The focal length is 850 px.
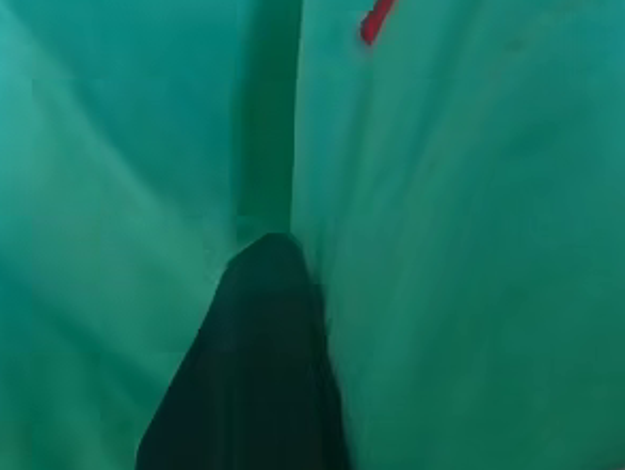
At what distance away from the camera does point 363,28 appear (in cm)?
8.8

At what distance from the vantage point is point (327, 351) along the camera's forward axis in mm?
74

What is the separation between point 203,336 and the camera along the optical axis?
0.071m

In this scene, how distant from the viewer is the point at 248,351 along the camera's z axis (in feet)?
0.225

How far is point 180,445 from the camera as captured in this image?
6.4cm

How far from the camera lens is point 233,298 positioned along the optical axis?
0.074m

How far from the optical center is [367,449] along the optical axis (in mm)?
66

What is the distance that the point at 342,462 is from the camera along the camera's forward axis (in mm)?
66

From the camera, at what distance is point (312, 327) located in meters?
0.073
